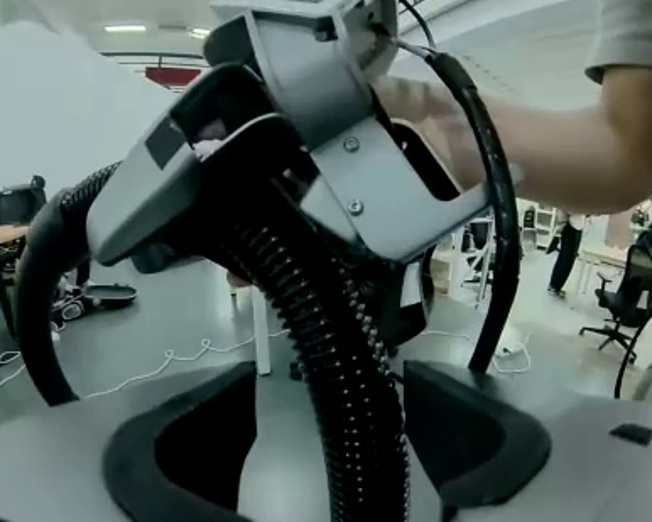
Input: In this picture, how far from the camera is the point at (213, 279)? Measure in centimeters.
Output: 255.3 centimeters
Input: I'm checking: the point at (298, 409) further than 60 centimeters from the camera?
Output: yes
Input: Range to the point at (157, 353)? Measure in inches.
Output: 53.6 inches
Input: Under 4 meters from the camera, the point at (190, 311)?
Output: yes
